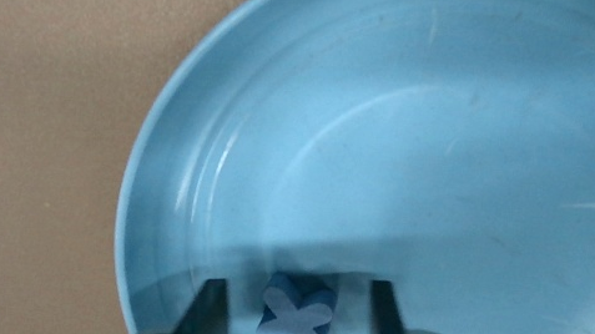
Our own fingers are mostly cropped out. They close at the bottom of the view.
Q: The round bright blue plastic plate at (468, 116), relative to the gripper: left side or right side?
A: Pretty sure it's right.
Q: vertical gripper-frame offset to the round bright blue plastic plate?
A: 7.1 centimeters up in the wrist view.
Q: what is distance of the round bright blue plastic plate to the camera
A: Around 14.3 centimeters.
